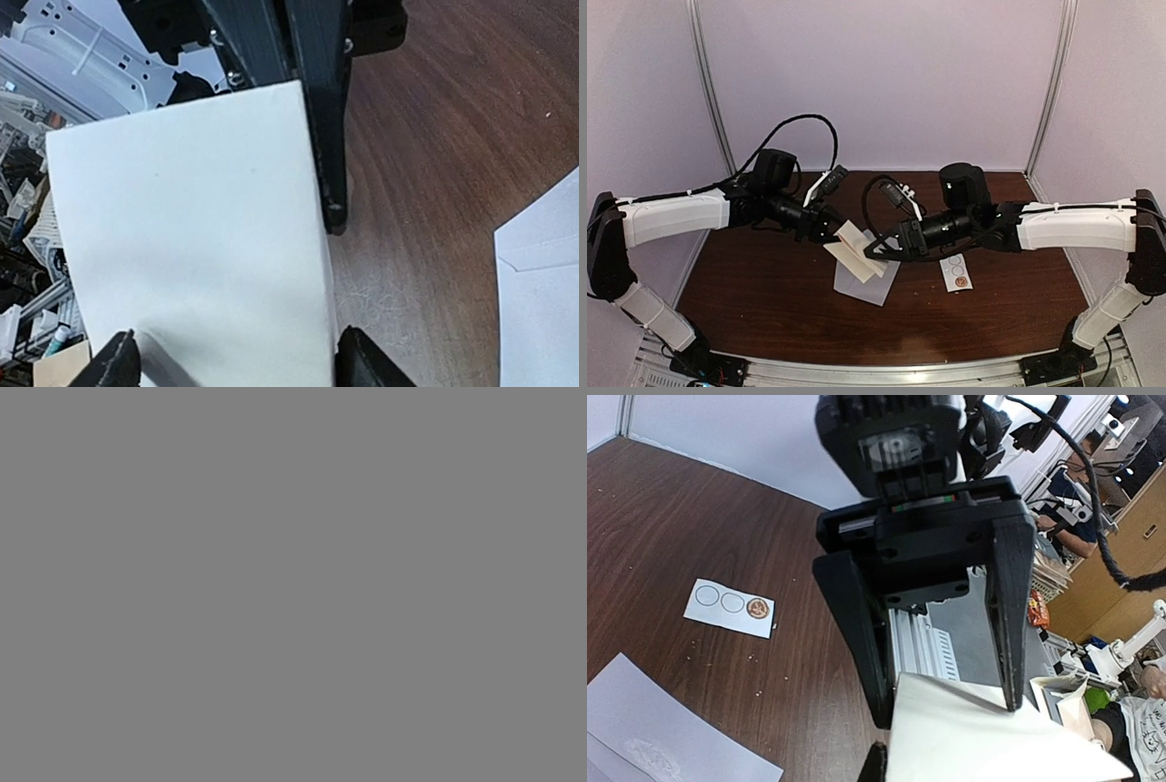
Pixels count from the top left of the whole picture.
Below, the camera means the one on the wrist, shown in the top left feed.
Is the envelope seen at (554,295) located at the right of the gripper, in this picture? yep
